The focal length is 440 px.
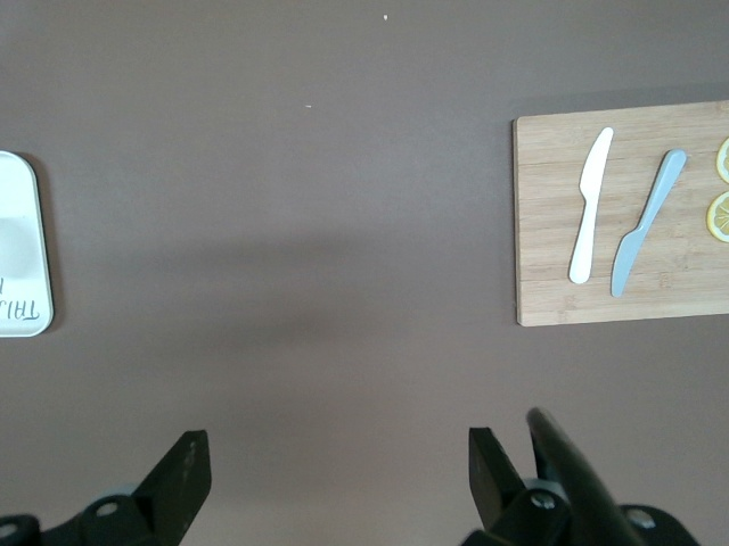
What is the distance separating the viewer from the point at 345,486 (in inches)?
22.28

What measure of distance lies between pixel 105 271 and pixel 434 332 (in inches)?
15.91

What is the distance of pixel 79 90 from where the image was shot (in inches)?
19.51

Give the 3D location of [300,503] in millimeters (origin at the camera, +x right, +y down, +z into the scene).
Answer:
(-87, 298, 571)

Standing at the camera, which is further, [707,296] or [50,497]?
[50,497]

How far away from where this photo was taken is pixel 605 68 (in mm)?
483

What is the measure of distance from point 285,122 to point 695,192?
1.546 ft

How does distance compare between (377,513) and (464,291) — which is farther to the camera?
(377,513)

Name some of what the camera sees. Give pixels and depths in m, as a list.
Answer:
- tray (21, 250): 0.523 m
- cutting board (621, 216): 0.500 m

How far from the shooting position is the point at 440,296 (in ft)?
1.724

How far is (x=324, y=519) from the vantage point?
0.574 m

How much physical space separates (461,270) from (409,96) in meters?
0.207

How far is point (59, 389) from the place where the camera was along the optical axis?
55.3 cm

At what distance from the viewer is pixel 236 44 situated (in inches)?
19.11

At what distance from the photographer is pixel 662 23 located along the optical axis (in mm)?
474

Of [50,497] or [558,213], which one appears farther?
[50,497]

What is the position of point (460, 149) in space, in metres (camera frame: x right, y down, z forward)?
(0.106, -0.142, 0.499)

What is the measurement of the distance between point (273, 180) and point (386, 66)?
7.04 inches
